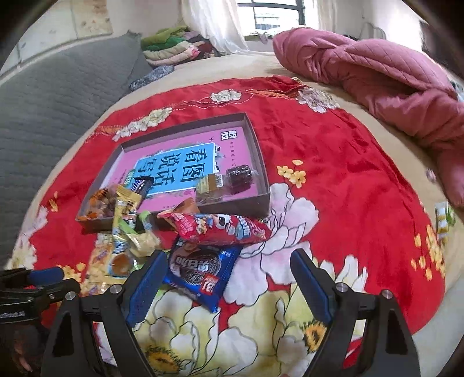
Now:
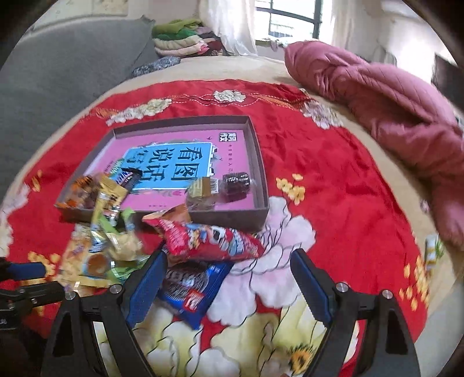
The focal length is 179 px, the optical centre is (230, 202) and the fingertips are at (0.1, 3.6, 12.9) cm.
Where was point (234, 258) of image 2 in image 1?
[242, 242]
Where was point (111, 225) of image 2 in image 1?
[130, 227]
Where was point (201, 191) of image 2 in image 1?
[208, 187]
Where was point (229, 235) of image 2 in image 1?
[234, 220]
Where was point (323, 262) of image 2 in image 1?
[328, 239]
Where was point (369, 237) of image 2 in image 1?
[373, 210]
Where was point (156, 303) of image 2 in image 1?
[176, 292]
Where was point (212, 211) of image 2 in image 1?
[218, 202]
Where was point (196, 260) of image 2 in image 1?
[208, 246]
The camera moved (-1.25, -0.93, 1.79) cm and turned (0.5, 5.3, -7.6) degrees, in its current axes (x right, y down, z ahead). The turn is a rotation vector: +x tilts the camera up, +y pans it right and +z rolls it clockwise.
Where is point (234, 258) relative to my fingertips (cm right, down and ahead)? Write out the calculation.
Same point in image 1: (242, 242)
Lens distortion: too large to triangulate
Estimated depth ≈ 15.5 cm
Right of the camera ≈ 0.4 cm
Down from the camera ≈ 5.0 cm
Offset = (right, down, depth) - fingertips = (0.4, 5.0, 15.5) - (0.1, 3.6, 12.9) = (0.3, 1.4, 2.6) cm
If I closed now, would that point be between the fingertips? no
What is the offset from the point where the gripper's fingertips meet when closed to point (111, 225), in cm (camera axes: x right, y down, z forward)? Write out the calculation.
Same point in image 1: (130, 227)
Lens distortion: too large to triangulate
Estimated depth ≈ 15.1 cm
Right of the camera ≈ -12.1 cm
Down from the camera ≈ 2.3 cm
Offset = (right, down, depth) - fingertips = (-12.1, 2.3, 15.1) - (0.1, 3.6, 12.9) = (-12.2, -1.3, 2.2) cm
If I closed now, would that point be between the fingertips? no
